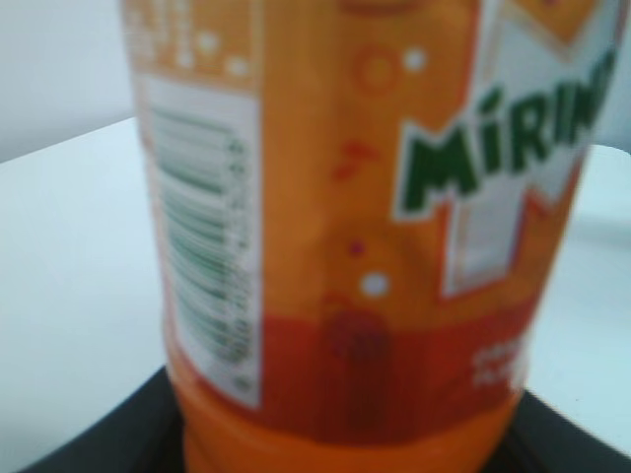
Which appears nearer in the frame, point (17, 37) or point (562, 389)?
point (562, 389)

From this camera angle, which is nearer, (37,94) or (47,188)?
(47,188)

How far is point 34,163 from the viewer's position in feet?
1.223

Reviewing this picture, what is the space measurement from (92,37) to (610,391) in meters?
0.532

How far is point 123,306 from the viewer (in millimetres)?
256

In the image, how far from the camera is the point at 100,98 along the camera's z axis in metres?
0.530

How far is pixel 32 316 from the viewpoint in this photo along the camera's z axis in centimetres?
23.9

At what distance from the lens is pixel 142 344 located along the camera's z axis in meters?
0.235

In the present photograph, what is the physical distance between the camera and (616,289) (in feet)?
0.835

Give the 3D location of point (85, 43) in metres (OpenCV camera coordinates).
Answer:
(-0.238, -0.183, 0.499)

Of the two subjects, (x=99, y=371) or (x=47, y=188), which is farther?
(x=47, y=188)

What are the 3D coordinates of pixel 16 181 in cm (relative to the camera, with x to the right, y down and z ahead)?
(-21.3, -2.9, 34.4)

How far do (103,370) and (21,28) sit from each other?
0.380m

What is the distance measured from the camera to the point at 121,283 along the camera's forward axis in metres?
0.272

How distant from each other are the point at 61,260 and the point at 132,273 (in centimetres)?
4.1

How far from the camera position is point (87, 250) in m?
0.293

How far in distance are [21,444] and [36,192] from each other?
0.205 metres
